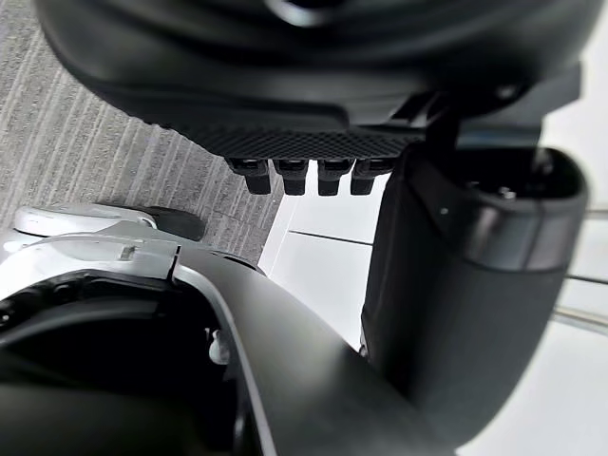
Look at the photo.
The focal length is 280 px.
Question: Could you tell me how far apart the spot at x=89, y=14 and the spot at x=306, y=214 really are in cm?
Answer: 49.0 cm

Question: What's the depth of the spot at x=89, y=14 in this frame in cm?
Answer: 4.2 cm

Question: Is the spot at x=124, y=134 nearer to the camera than the spot at x=84, y=275, or the other way round?
Answer: the spot at x=84, y=275

Question: Is the spot at x=241, y=146 nearer to the point the photo was taken from than the spot at x=300, y=253? True or false?
Answer: true

Question: Checking: how far is the spot at x=35, y=78 from my camera right now in cm?
Answer: 45.6 cm

